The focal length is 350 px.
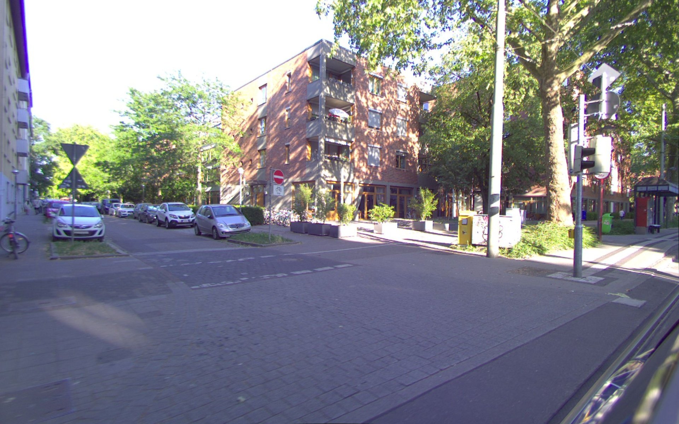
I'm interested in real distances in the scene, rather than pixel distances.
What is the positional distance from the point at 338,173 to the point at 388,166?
6.01 metres

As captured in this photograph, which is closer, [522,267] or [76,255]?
[522,267]

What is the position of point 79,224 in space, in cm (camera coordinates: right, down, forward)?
(-1003, 64, 1376)

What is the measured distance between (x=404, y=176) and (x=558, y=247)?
71.9 ft

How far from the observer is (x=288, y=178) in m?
30.1

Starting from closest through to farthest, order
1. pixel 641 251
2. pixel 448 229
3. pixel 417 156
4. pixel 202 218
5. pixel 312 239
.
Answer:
pixel 641 251, pixel 312 239, pixel 202 218, pixel 448 229, pixel 417 156

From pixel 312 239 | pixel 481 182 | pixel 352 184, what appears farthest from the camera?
pixel 481 182

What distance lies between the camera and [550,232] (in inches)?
489

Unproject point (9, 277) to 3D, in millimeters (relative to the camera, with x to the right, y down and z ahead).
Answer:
(-6414, 1328, 6906)

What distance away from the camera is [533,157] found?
30.1 m

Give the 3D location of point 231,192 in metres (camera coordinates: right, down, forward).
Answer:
(-11.47, -1.67, 38.90)

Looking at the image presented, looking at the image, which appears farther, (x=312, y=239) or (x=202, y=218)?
(x=202, y=218)

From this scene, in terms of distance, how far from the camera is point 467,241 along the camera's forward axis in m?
12.8

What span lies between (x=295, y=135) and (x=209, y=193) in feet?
93.8

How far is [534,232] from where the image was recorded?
477 inches

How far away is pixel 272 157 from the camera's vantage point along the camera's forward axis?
106 ft

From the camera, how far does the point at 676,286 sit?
700 centimetres

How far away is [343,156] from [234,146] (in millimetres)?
10194

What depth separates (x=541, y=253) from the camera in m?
10.8

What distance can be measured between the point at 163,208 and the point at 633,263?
23687 millimetres

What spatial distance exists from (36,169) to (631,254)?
101 meters

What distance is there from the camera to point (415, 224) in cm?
2047

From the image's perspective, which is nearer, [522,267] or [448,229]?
[522,267]
